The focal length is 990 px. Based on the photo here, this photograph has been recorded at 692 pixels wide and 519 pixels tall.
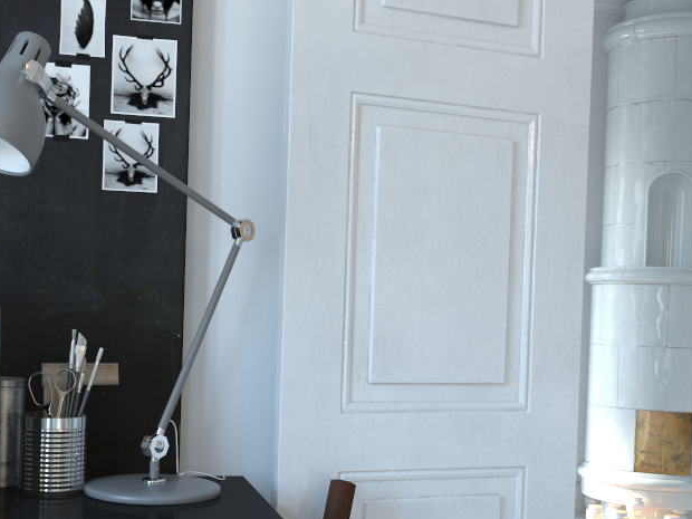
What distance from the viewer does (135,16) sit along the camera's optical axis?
1.89 m

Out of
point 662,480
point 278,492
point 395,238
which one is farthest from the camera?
point 662,480

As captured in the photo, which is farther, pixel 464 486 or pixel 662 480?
pixel 662 480

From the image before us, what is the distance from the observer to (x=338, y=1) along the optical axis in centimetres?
189

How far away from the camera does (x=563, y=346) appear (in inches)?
81.5

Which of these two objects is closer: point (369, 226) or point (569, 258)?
point (369, 226)

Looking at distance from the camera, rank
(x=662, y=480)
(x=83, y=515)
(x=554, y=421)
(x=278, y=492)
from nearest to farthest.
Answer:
1. (x=83, y=515)
2. (x=278, y=492)
3. (x=554, y=421)
4. (x=662, y=480)

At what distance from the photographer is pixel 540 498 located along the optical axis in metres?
2.04

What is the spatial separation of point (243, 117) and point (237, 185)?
14 cm

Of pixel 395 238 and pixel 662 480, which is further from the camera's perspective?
pixel 662 480

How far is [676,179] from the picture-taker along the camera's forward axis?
5.14 metres

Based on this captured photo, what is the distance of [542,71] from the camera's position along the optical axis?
81.5 inches

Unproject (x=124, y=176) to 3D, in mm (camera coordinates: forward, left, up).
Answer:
(1871, 420, 156)

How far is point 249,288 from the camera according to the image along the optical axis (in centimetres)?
198

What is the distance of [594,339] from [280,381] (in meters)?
3.74

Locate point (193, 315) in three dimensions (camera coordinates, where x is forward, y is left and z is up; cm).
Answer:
(195, 30, -11)

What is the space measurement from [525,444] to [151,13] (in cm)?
113

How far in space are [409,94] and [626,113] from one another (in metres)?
3.57

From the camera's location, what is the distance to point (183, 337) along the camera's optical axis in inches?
76.6

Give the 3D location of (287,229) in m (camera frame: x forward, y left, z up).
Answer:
(1.83, 0.11, 0.05)

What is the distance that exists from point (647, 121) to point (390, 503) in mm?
3734

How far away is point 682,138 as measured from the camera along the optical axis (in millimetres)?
5084

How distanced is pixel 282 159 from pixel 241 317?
1.11 feet
